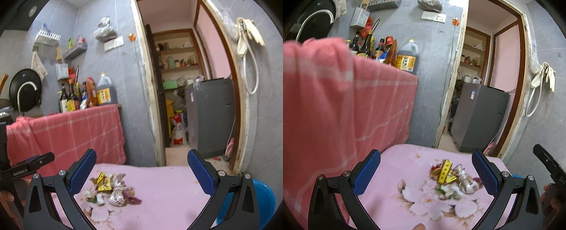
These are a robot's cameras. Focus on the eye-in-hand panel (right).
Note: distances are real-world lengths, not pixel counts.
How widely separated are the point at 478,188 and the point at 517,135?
3.111 ft

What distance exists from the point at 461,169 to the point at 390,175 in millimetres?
184

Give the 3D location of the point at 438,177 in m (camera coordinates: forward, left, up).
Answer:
(0.232, -0.033, -0.139)

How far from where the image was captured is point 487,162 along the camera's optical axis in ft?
0.258

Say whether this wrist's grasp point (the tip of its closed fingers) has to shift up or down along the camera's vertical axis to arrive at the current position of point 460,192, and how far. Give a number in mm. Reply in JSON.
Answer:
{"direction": "down", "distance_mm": 125}

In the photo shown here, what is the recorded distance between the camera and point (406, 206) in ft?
0.515

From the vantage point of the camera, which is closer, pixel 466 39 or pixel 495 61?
pixel 495 61

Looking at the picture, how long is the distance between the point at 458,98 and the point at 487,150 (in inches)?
34.38

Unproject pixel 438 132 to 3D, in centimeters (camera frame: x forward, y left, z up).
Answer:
(80.0, -9.6, -9.7)

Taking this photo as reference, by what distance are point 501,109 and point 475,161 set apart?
1.339 metres

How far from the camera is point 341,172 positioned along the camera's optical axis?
10.0cm

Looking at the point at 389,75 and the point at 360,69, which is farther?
the point at 389,75

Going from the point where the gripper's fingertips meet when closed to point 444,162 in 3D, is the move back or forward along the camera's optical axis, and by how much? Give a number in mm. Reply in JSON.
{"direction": "forward", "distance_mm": 120}

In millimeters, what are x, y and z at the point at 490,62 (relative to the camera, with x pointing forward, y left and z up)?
(1555, -1214, 1060)

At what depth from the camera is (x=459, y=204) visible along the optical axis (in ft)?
0.555

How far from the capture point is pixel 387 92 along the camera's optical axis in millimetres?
220

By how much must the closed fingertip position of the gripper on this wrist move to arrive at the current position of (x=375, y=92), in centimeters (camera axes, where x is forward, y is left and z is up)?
(3.6, 8.3, 8.0)

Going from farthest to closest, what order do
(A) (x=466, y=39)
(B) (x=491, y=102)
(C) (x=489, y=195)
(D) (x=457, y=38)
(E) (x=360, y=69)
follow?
(A) (x=466, y=39) > (B) (x=491, y=102) > (D) (x=457, y=38) > (C) (x=489, y=195) > (E) (x=360, y=69)

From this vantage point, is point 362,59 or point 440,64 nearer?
point 362,59

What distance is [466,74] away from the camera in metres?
1.842

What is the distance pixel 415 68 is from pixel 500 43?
5.752 feet

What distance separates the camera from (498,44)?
1.256m

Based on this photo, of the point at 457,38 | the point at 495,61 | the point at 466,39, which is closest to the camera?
the point at 457,38

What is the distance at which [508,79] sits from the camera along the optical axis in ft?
3.559

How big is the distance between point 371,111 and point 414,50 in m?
0.565

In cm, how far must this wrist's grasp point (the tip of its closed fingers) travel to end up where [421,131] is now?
66.8

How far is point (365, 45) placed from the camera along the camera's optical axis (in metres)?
0.447
